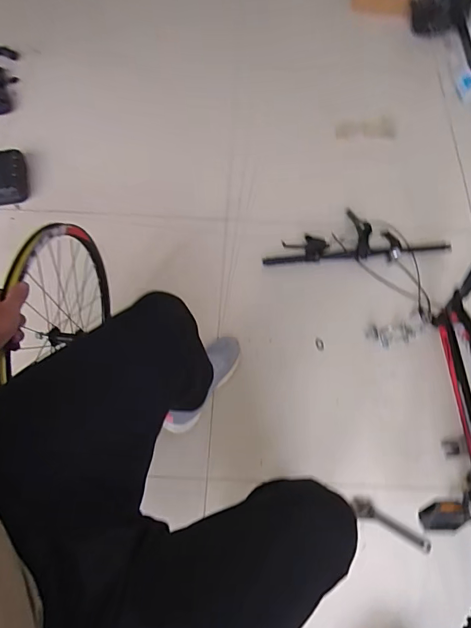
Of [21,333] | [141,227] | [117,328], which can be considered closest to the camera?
[21,333]

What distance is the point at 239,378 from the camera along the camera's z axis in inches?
42.14

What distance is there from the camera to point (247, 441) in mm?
1009

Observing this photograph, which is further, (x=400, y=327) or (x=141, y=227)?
(x=141, y=227)

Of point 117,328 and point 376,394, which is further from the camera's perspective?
point 376,394

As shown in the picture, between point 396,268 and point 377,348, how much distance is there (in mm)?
272

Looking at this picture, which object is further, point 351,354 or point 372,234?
point 372,234

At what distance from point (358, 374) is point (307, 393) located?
142 mm

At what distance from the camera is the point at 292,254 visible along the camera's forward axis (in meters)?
1.22

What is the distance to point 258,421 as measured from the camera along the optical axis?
3.373 feet

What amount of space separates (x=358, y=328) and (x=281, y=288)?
0.798ft

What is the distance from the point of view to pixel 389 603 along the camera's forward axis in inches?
31.52

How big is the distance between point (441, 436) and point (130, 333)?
772mm

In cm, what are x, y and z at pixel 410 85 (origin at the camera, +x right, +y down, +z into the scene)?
(64.6, -83.1, 160.6)

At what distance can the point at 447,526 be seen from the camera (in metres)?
0.74

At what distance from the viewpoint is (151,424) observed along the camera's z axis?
934 millimetres

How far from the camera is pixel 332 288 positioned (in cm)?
117.2

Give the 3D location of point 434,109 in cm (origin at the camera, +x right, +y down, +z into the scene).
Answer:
(70.6, -71.2, 152.9)

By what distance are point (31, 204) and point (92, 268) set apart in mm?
510

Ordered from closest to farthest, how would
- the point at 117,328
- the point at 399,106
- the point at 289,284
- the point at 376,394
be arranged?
the point at 117,328 → the point at 376,394 → the point at 289,284 → the point at 399,106

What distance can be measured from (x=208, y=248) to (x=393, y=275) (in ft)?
1.79

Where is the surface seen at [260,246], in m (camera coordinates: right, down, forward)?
(0.074, -0.189, 1.235)

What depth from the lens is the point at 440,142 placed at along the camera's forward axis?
4.716 feet
